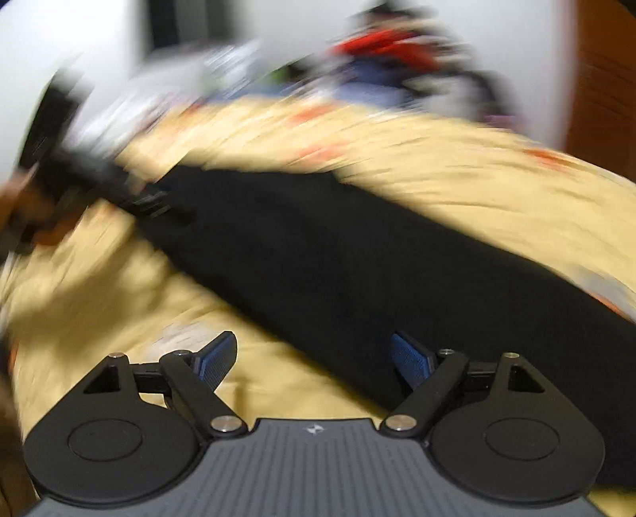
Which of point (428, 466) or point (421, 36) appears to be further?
point (421, 36)

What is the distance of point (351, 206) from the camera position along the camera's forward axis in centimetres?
28.9

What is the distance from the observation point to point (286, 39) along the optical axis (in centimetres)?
236.2

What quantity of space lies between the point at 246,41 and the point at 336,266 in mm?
2909

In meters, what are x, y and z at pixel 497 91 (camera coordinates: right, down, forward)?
(1.240, -1.206, 1.482)

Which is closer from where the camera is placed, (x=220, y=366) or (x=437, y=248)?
(x=220, y=366)

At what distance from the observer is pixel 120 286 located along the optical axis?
236 mm

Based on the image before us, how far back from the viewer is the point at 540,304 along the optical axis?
0.169 meters

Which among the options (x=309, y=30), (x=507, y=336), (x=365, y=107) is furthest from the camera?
(x=309, y=30)

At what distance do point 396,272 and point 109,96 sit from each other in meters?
2.390

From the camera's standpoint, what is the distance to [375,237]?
0.811 feet

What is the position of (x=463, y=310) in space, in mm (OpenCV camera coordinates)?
(98, 28, 180)

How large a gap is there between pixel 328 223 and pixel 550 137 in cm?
235.7

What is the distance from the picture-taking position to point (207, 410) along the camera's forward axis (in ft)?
0.200

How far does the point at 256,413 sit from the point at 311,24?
3182 mm

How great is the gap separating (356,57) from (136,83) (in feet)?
5.326

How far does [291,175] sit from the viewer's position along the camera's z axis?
1.181 ft

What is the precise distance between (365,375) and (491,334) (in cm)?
8.6

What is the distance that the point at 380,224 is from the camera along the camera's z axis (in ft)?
0.862

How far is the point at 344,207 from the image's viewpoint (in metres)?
0.288

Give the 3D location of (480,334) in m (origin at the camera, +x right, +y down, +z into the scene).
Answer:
(0.103, 0.041, 0.163)

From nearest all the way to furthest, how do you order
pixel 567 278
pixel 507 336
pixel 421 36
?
pixel 507 336 → pixel 567 278 → pixel 421 36

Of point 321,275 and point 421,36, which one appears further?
point 421,36
